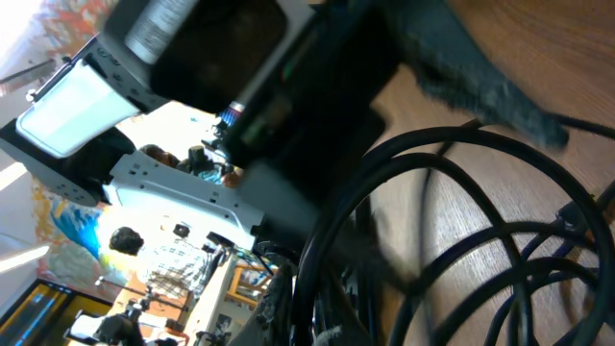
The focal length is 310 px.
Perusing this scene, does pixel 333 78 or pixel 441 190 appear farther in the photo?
pixel 441 190

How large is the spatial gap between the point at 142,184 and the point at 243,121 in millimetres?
279

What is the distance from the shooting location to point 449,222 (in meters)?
0.345

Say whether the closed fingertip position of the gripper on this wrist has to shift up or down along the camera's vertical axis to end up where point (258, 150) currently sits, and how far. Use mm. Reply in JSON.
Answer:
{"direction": "up", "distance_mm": 45}

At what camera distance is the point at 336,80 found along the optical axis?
5.28 inches

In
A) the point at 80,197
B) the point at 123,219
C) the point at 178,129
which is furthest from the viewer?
the point at 123,219

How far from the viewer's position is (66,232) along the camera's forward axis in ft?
11.671

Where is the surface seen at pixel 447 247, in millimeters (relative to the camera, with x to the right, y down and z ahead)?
(152, 81, 331)

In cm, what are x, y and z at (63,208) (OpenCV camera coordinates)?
(-270.6, 40.8, 346.8)

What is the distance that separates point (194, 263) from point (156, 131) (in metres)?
1.296

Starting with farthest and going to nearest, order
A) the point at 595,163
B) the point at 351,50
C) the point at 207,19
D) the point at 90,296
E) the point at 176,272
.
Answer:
the point at 90,296 > the point at 176,272 > the point at 595,163 > the point at 351,50 > the point at 207,19

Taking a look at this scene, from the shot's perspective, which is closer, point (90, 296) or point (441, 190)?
point (441, 190)

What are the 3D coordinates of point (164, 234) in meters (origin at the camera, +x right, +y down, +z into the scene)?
(-1.101, 0.489, 2.442)

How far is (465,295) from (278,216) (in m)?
0.242

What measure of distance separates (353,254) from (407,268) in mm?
293

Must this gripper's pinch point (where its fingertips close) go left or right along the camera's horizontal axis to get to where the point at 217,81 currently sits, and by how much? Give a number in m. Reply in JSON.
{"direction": "left", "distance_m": 0.029}

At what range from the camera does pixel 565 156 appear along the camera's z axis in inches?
10.07

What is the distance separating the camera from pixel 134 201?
0.372 metres

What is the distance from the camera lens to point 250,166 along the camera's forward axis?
0.457ft

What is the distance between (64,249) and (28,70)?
203.5 cm

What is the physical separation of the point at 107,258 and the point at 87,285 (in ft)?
1.630

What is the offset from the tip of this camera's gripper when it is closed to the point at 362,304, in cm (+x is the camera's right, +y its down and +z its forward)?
(7.4, 13.5, 30.4)

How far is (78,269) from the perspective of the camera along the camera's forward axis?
3700 mm

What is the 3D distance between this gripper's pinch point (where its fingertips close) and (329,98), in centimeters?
8.0

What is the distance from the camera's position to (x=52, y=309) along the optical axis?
365.7cm

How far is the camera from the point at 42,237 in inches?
140.96

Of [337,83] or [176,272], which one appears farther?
[176,272]
